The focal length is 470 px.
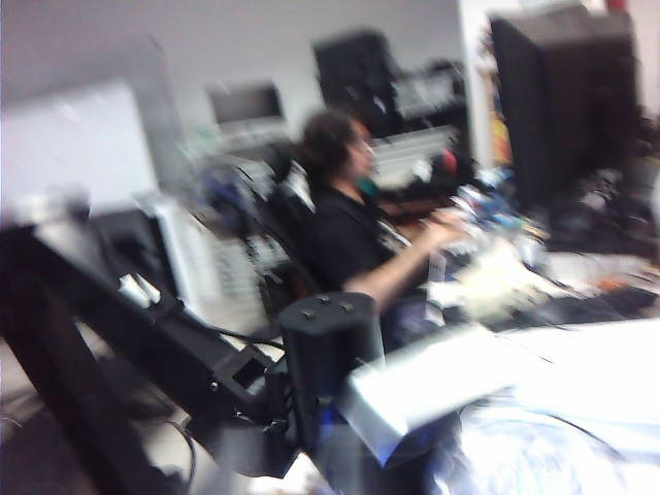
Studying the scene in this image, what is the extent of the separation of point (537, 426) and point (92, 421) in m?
0.461

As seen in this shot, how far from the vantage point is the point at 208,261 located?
329.2 cm

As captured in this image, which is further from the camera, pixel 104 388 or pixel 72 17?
pixel 72 17

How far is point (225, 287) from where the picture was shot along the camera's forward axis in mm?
3334

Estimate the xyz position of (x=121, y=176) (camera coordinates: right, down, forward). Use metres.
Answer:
(-1.715, -0.553, 3.763)

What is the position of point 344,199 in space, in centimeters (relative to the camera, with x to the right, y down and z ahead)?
(3.0, -15.5, 156.0)

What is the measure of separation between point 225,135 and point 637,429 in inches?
142.62

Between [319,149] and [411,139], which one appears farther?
[411,139]

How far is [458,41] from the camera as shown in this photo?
323.4 cm

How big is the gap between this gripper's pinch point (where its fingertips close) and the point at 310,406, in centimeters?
19.8

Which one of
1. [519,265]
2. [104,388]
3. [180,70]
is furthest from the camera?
[180,70]

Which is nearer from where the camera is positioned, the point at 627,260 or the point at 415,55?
the point at 627,260

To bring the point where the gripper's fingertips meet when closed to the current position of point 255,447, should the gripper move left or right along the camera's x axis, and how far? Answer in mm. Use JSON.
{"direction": "left", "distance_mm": 44}

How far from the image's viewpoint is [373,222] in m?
1.623

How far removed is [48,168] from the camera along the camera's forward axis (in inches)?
148.08

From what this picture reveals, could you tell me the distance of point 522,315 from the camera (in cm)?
82.5

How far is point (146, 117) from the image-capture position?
3745 millimetres

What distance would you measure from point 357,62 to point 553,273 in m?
2.620

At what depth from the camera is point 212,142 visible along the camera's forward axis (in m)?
3.764

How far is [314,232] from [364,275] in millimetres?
216

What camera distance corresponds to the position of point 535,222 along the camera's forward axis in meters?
1.464

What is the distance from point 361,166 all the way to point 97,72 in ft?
10.206

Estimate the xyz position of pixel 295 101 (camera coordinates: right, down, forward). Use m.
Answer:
(-0.309, -1.103, 3.585)

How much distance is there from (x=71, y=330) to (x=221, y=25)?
356.7cm

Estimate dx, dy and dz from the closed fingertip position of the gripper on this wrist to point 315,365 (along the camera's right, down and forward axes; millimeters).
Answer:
(-3, 34, 182)

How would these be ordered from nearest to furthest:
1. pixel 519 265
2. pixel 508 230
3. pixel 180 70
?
pixel 519 265 < pixel 508 230 < pixel 180 70

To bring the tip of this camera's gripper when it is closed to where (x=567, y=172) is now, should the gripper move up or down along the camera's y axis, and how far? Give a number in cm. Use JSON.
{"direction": "up", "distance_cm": 18.5}
